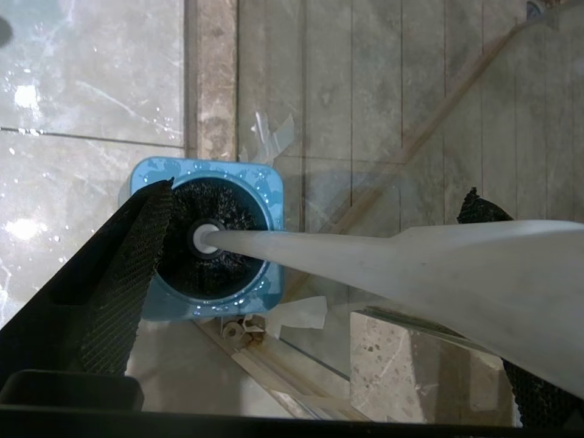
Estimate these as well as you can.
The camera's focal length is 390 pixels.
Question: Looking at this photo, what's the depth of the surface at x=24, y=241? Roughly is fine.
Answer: approximately 13 in

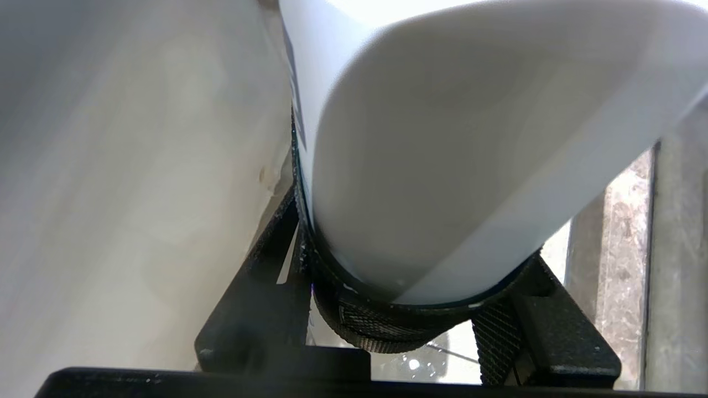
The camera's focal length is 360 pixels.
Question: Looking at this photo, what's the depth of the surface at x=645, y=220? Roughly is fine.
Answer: approximately 13 in

